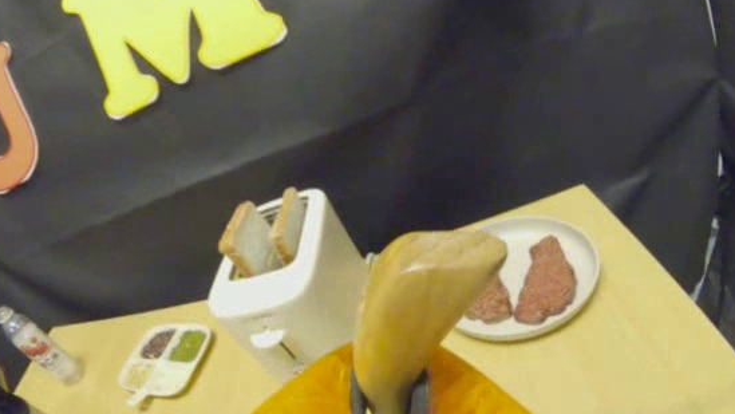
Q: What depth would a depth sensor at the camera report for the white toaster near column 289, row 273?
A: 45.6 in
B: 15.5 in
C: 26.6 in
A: B: 15.5 in
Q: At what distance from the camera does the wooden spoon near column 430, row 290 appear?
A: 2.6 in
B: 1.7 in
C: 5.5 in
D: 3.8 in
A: D: 3.8 in
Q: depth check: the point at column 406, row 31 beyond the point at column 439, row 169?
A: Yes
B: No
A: B: No
